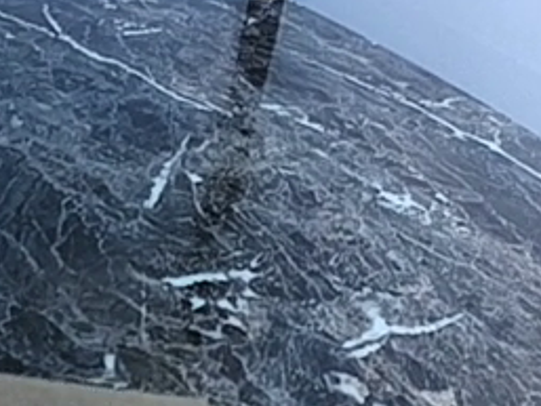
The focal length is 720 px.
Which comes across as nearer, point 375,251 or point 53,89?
point 375,251

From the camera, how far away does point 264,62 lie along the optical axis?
21.47 inches

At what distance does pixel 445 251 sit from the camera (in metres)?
0.35

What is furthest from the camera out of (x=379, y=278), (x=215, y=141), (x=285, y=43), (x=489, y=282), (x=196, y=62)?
(x=285, y=43)

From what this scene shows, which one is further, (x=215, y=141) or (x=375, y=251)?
(x=215, y=141)

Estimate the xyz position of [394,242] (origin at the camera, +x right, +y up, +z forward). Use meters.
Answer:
(0.060, -0.018, 0.343)

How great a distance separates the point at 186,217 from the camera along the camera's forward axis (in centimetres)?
31.5

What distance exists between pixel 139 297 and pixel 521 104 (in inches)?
18.25

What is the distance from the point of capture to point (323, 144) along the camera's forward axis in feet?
1.40

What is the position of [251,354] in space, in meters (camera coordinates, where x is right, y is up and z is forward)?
(-0.006, -0.052, 0.245)

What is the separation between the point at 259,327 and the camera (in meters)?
0.26

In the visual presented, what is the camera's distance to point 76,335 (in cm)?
23.0

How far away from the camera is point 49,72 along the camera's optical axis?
1.405 feet

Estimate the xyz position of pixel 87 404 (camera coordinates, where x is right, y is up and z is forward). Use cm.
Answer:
(-2.3, -2.5, 8.6)

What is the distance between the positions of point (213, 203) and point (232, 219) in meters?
0.02

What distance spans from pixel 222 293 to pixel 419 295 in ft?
0.30

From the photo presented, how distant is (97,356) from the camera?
0.734ft

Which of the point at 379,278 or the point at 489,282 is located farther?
the point at 489,282

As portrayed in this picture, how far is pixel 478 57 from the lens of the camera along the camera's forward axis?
640 mm

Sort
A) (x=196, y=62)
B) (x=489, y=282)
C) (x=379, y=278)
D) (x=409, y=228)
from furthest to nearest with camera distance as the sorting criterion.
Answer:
(x=196, y=62)
(x=409, y=228)
(x=489, y=282)
(x=379, y=278)

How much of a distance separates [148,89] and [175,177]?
0.376 ft

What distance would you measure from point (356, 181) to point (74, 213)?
163 mm

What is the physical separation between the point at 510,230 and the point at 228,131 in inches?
6.65
